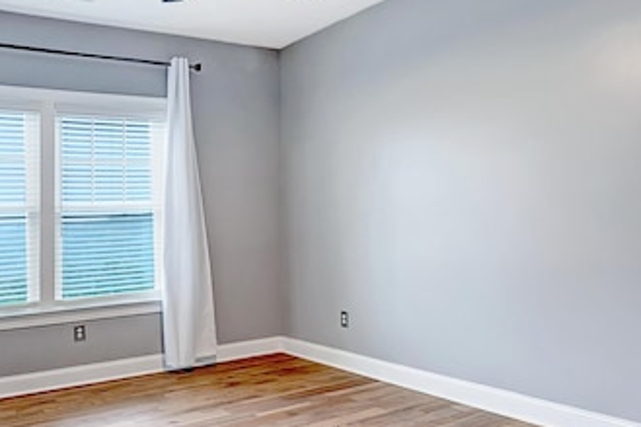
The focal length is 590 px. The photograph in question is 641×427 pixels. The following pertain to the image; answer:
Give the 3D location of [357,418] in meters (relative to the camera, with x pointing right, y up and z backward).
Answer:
(0.20, -1.20, -3.49)

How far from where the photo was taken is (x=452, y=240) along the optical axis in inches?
154

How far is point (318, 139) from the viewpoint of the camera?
4.91 m

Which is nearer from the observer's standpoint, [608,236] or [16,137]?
[608,236]

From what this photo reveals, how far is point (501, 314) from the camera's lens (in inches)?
143

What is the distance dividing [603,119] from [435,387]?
1869 millimetres

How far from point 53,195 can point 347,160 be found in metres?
2.20

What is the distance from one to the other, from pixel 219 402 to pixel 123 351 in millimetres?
1053

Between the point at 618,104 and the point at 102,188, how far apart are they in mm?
3295

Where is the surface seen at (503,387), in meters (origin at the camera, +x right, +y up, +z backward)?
(1.04, -1.02, -3.62)

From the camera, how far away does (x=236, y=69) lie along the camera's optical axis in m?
5.07

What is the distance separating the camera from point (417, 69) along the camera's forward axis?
4.14 metres

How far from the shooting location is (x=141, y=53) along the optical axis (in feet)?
14.8

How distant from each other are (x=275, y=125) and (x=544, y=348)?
9.46 feet

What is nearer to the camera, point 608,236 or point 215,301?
point 608,236

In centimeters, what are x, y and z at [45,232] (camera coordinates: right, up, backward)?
(-197, -14, -402)

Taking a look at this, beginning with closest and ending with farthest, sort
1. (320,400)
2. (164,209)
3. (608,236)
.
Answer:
(608,236) < (320,400) < (164,209)

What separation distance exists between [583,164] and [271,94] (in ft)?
9.06

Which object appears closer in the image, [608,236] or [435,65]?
[608,236]

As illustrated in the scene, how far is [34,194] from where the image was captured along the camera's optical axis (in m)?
3.99

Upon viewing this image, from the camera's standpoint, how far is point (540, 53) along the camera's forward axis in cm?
349

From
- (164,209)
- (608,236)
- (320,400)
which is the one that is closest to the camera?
(608,236)

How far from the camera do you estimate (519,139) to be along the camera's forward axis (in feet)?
11.7
